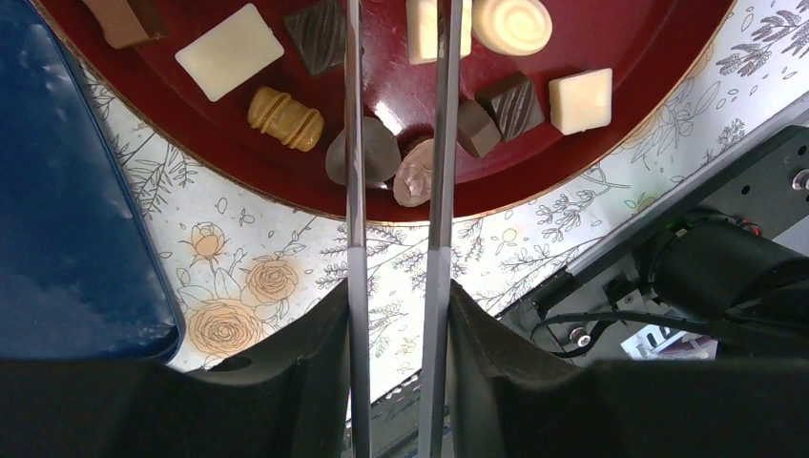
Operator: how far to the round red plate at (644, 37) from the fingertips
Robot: 0.176 metres.
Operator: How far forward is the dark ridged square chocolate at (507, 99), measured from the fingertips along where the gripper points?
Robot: 0.089 metres.
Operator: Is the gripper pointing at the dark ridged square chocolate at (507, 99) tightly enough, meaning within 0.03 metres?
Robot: No.
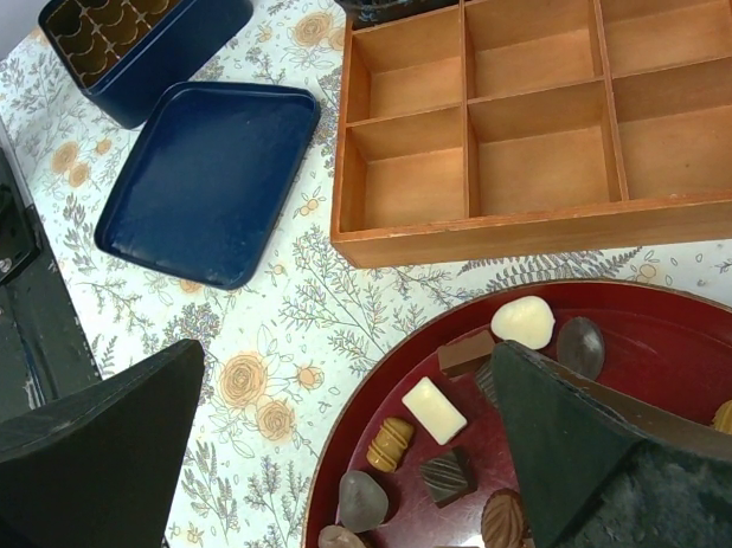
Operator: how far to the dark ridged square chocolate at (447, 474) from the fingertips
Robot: 0.172 metres.
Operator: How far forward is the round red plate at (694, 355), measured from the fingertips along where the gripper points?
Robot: 0.066 metres.
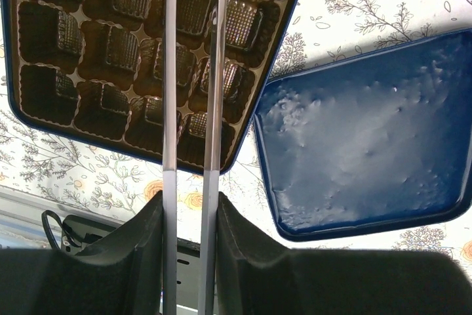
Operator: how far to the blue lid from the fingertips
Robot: 0.189 metres.
